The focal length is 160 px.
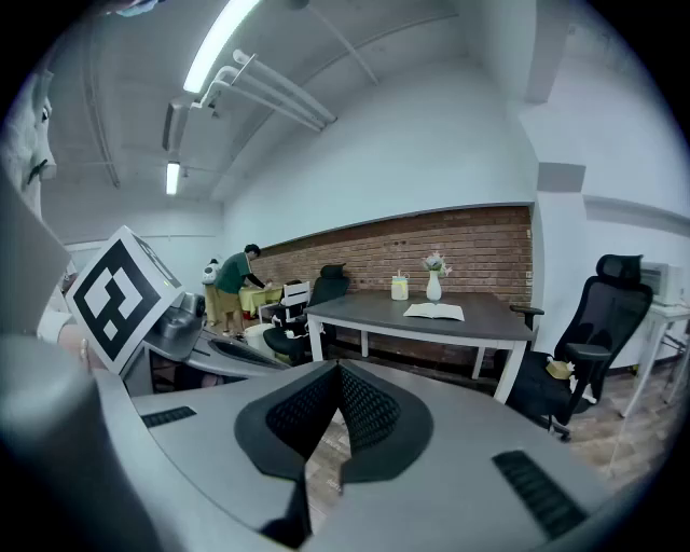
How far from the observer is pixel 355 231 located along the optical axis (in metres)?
1.696

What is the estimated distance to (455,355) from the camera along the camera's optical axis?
3.915 ft

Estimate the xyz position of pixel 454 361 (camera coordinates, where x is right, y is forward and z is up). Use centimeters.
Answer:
(101.4, 119.6, -72.5)

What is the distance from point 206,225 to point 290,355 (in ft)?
14.721

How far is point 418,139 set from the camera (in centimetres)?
106.0

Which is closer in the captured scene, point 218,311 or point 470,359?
point 470,359

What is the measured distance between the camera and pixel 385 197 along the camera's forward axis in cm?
132.8

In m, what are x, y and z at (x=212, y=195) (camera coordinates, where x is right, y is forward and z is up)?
(-3.390, 3.375, 2.256)

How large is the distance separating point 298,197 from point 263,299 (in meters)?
1.446

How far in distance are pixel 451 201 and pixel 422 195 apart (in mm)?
233

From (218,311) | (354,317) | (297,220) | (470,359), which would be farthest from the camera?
(218,311)

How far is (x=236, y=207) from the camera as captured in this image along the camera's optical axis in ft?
10.699

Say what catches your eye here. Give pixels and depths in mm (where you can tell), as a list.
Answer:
- person [235, 284]
- book [433, 312]: 766 mm

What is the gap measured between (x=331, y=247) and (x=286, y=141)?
1931mm

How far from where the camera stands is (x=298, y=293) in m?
1.845

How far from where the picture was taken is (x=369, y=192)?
1.407 m

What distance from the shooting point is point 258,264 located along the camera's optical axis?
305.5cm

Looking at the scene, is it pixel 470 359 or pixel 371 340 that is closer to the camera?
pixel 470 359
